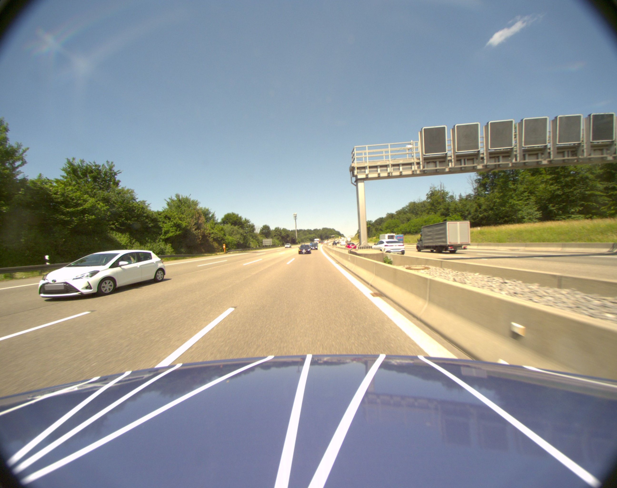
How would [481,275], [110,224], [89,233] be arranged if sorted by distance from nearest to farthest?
[481,275]
[89,233]
[110,224]

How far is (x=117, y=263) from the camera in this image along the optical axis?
8.85 m

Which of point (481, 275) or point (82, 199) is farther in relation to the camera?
point (82, 199)

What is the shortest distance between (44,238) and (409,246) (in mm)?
31127

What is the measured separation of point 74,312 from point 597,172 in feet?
264

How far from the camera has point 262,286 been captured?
8.72 meters

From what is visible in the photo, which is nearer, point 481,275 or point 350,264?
point 481,275

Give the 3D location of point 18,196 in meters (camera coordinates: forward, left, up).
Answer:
(18.48, 24.86, 4.27)

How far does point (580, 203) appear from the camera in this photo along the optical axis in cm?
4899

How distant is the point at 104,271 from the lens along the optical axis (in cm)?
737

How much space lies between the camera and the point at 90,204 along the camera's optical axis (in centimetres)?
2239

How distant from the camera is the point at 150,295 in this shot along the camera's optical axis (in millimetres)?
7687

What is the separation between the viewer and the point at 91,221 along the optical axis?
24.0m

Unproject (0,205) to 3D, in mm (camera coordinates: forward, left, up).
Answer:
(17816, 25457, 3332)

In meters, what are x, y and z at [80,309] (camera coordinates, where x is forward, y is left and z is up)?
(6.11, 6.46, -1.78)

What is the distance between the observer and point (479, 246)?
19.4 metres

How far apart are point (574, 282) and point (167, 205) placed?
5997 centimetres

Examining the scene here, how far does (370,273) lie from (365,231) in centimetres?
598

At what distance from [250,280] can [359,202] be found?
7971 millimetres

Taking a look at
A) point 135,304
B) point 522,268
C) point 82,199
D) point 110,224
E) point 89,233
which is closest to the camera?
point 135,304

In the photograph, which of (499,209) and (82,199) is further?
(499,209)

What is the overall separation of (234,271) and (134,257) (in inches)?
232

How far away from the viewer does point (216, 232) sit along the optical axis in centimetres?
5257
